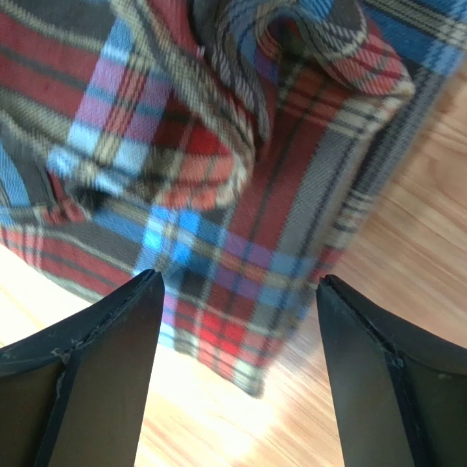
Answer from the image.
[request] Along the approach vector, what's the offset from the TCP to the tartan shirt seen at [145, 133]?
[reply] 0.4 inches
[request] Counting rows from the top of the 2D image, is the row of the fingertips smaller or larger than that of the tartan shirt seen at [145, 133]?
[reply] larger
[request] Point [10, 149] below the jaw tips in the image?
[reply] no
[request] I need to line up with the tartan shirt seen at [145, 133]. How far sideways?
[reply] left: 1.0 inches
